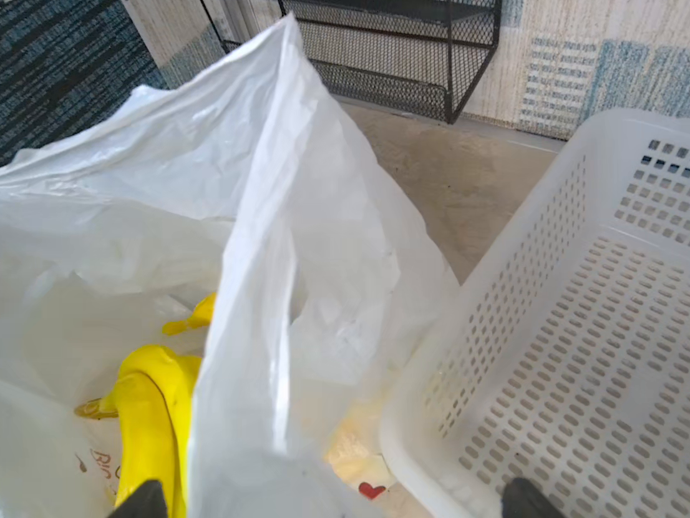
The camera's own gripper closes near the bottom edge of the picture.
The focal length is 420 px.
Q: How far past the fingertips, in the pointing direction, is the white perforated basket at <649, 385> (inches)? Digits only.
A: 8.4
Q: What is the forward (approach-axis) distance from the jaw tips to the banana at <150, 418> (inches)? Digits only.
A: 6.1
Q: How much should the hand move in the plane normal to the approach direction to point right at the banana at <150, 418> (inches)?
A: 5.1 to the left; 5.0 down
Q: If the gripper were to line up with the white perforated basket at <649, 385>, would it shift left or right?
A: right
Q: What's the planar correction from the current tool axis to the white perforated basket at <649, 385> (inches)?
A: 10.3 to the right; 5.9 down
